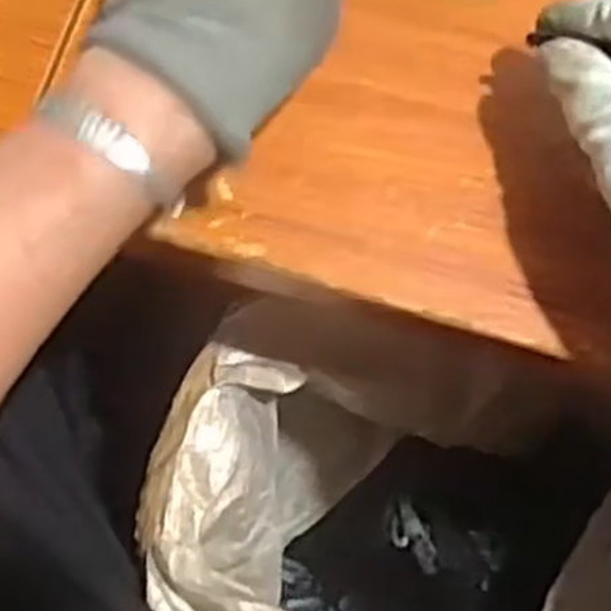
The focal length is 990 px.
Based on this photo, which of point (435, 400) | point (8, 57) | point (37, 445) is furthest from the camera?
point (435, 400)

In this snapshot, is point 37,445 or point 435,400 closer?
point 37,445

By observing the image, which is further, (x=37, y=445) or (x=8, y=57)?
(x=37, y=445)

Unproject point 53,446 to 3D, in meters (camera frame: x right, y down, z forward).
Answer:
(-0.127, 0.071, 0.499)

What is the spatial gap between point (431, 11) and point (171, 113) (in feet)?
0.54

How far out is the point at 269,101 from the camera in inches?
13.07

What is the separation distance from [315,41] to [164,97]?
6.1cm

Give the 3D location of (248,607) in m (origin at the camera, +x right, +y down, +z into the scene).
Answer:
(-0.027, 0.133, 0.458)

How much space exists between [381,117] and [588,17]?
92 mm

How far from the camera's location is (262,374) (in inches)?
20.45

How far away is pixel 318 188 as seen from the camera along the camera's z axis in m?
0.39

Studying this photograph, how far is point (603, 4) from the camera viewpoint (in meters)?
0.34

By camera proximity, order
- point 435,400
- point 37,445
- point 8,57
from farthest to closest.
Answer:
point 435,400 > point 37,445 > point 8,57

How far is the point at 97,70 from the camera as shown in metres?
0.32

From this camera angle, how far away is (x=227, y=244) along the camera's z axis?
0.38 metres

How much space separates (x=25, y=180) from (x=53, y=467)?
228 millimetres

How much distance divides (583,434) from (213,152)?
0.56 metres

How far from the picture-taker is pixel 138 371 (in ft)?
2.27

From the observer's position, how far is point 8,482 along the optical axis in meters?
0.48

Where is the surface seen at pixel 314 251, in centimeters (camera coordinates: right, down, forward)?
(0.3, -2.1, 38.5)

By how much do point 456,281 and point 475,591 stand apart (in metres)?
0.49

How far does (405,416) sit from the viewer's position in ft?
2.30
